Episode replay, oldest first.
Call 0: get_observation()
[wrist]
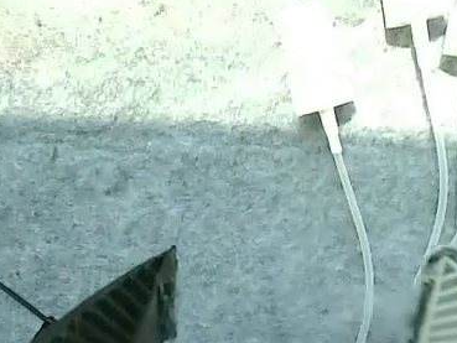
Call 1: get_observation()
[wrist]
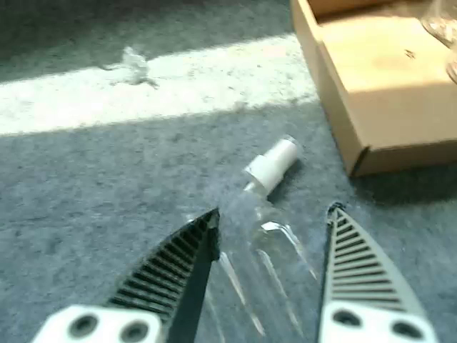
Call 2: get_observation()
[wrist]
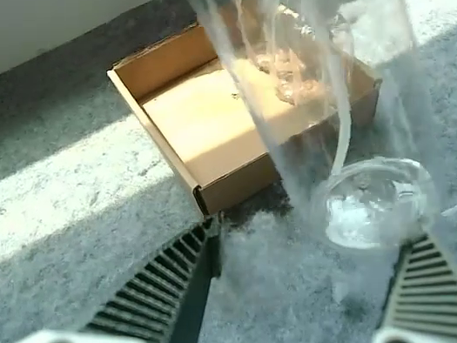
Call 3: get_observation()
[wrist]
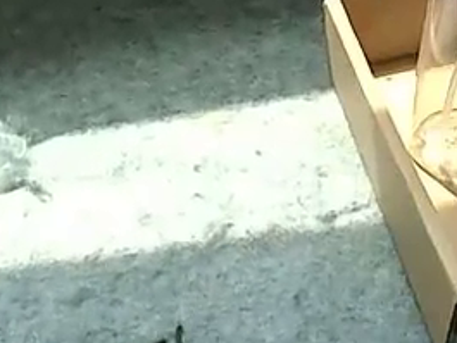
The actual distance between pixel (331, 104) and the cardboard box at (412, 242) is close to 3.8 in.
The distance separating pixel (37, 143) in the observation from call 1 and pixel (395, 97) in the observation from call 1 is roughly 11.3 in.
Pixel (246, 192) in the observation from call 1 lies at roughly 9.0 in from the camera.
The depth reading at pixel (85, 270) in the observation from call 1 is 8.7 in.
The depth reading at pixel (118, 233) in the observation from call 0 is 9.7 in.
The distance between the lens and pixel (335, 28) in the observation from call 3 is 12.3 in.
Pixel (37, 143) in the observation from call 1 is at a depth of 10.5 in.
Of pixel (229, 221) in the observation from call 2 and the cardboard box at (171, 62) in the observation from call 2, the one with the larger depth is the cardboard box at (171, 62) in the observation from call 2.
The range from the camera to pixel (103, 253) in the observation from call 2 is 10.9 in.
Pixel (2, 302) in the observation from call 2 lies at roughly 10.5 in from the camera.
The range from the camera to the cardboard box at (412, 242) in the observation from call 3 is 10.2 in.
